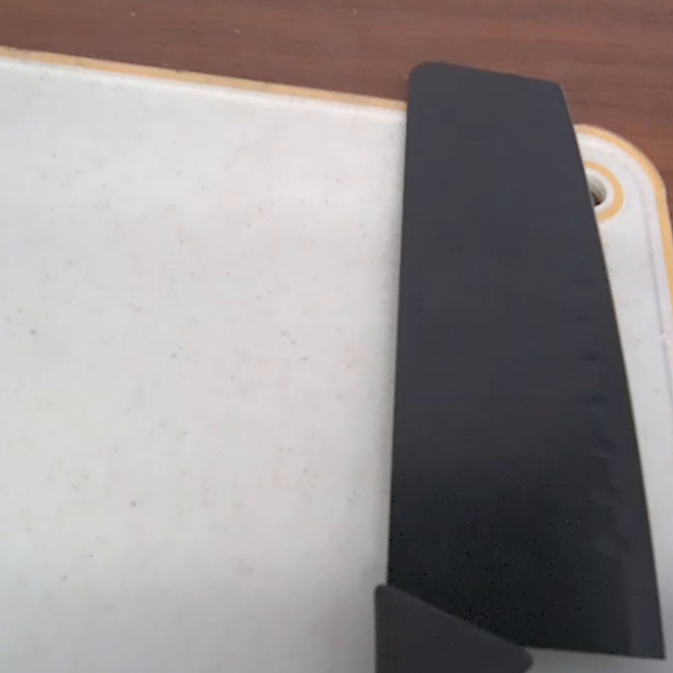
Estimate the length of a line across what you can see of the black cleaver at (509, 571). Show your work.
Physical size ≈ 6.9 cm
Endpoints: (389, 554), (656, 593)
Size in pixels = sqrt((656 - 389)^2 + (593 - 554)^2) = 270 px
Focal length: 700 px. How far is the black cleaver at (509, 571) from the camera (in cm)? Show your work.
Distance = focal length * physical size / size in pixels = 700 * 6.9 / 270 = 17.9 cm
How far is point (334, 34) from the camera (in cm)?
26.5
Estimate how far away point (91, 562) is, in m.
0.166
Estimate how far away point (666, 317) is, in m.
0.217
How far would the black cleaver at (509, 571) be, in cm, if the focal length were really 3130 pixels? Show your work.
Distance = focal length * physical size / size in pixels = 3130 * 6.9 / 270 = 80.0 cm
